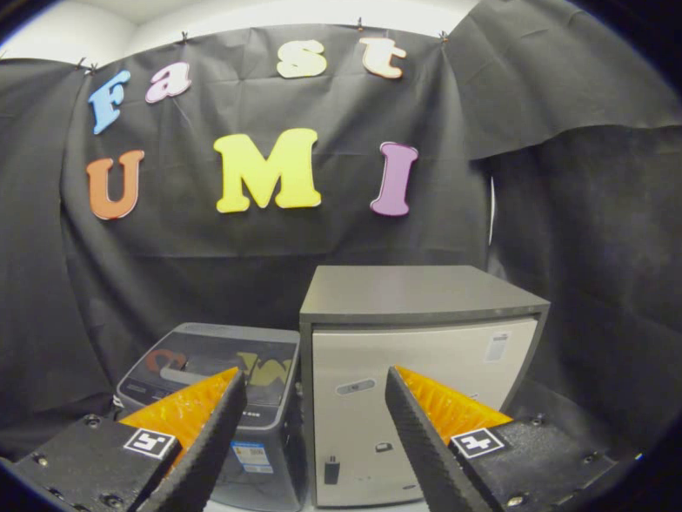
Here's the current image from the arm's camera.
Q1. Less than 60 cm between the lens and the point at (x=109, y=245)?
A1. no

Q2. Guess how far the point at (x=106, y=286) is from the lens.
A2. 84.7 cm

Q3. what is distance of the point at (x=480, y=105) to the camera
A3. 73.4 cm

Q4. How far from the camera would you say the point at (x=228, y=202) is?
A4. 84.0 cm

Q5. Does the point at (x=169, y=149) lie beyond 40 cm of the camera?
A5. yes

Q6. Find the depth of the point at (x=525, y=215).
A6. 73.1 cm

